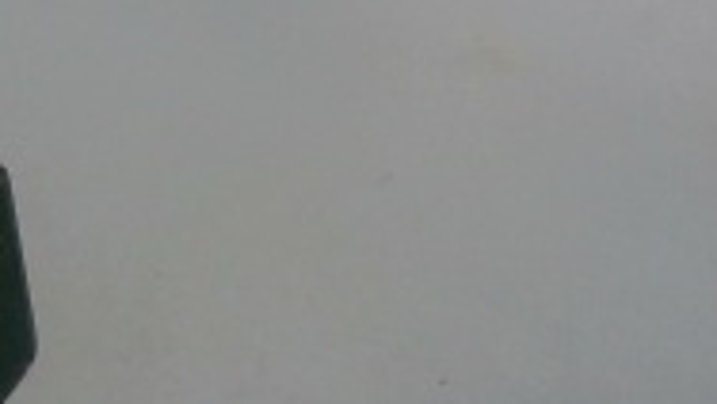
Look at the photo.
Say the depth of the point at [1, 245]. I need it in mm.
81 mm
Say the depth of the point at [242, 257]. I need it in mm.
253 mm
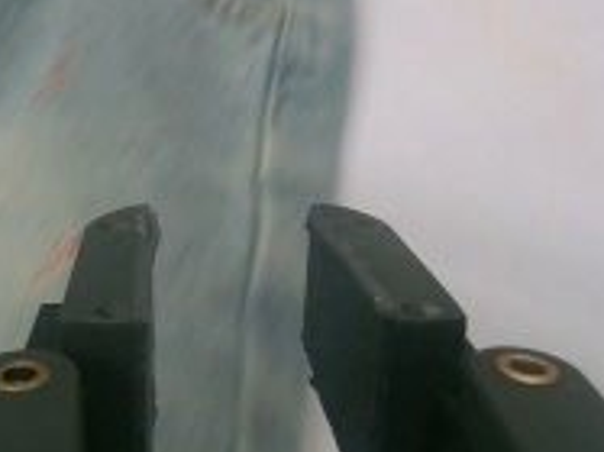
Say the depth of the point at [437, 72]. I need it in mm.
213 mm
Say the depth of the point at [499, 343]. I need it in mm.
157 mm
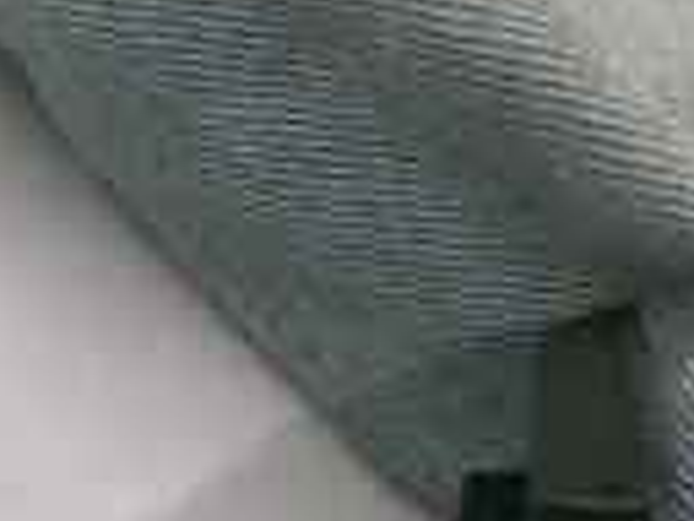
Say the depth of the point at [62, 474]. I need it in mm.
111 mm
Say the depth of the point at [138, 149]. I need it in mm.
112 mm
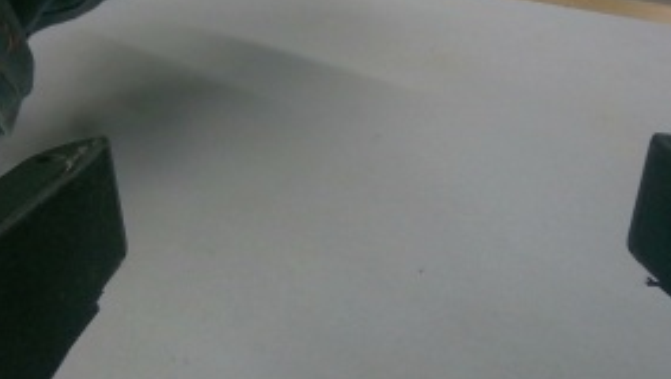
Say the depth of the point at [394, 84]. I need it in mm.
312 mm
Say the depth of the point at [43, 112]. I need it in mm.
301 mm
